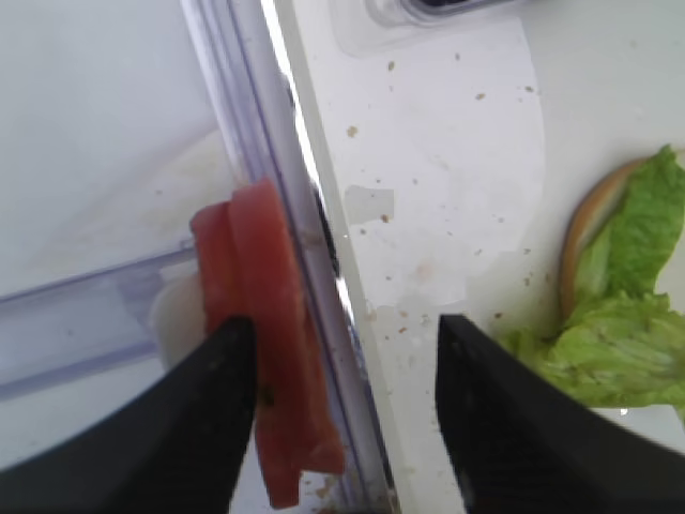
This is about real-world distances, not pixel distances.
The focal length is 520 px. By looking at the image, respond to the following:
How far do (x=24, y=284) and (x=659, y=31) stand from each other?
23.6cm

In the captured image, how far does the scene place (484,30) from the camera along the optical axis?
0.178 m

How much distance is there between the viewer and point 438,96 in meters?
0.181

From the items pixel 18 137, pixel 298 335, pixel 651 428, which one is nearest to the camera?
pixel 298 335

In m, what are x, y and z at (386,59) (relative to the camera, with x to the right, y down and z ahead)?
(0.014, -0.057, 0.175)

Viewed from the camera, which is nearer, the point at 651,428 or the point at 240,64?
the point at 240,64

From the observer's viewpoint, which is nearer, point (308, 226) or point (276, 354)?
point (276, 354)

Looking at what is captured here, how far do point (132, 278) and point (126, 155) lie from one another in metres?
0.042

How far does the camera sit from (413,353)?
0.665 ft

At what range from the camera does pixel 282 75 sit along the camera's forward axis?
0.172 metres

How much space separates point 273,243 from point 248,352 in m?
0.026

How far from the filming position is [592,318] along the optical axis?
180 millimetres

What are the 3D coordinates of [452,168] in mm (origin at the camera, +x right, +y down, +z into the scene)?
(39, -23, 188)

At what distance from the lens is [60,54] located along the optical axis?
0.160 meters

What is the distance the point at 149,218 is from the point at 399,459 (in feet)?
0.443

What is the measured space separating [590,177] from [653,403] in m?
0.085

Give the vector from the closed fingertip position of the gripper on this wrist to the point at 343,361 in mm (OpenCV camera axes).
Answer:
(-1, 21, 77)

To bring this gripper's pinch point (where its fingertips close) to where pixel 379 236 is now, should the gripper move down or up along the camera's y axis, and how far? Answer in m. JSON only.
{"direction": "up", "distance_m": 0.026}

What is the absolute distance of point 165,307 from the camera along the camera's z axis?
12.7cm

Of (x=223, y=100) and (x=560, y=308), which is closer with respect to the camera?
(x=223, y=100)

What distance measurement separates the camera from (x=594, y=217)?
187 mm

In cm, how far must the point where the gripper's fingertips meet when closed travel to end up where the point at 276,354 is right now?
1.8

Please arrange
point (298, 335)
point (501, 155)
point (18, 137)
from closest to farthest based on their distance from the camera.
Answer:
point (298, 335) < point (18, 137) < point (501, 155)

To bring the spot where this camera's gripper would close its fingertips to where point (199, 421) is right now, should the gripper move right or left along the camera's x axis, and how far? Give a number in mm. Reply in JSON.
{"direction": "left", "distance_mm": 23}

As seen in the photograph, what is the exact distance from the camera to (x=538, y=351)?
17.7cm

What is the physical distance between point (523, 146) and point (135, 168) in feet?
0.441

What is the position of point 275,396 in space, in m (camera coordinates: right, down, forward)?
(-0.017, 0.041, 0.132)
